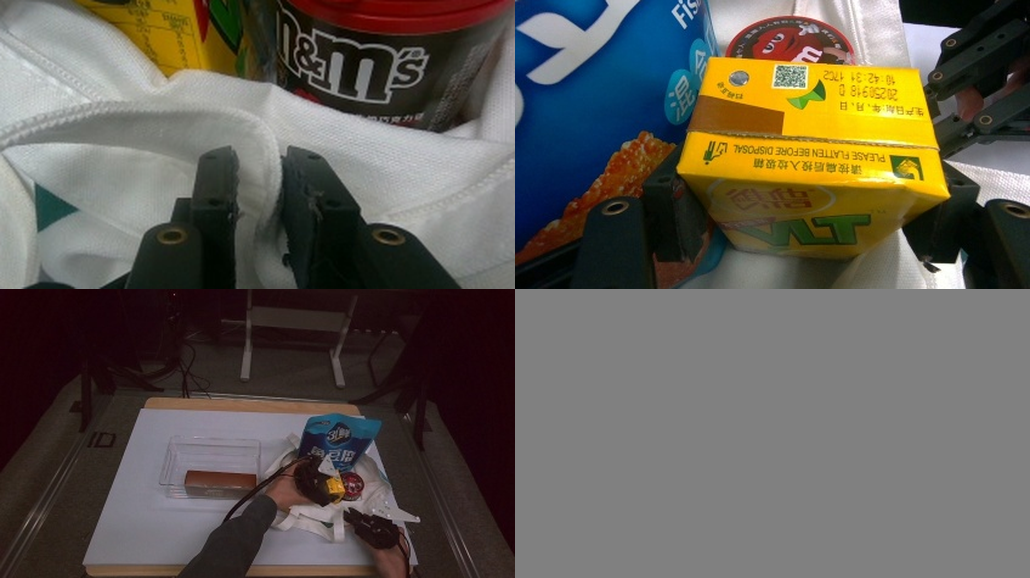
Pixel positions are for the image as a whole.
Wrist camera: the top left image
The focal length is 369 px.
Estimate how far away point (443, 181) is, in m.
0.09
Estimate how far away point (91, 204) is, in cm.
9.1
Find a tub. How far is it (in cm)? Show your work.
Position in the image: (373, 55)
Endpoints: (278, 46), (489, 46)
Size in the image = 489 - 278 = 211 px
Actual size ≈ 5.4 cm
Distance from the camera = focal length × actual size / size in the image = 369 × 5.4 / 211 = 9.4 cm
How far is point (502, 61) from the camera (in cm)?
11.1
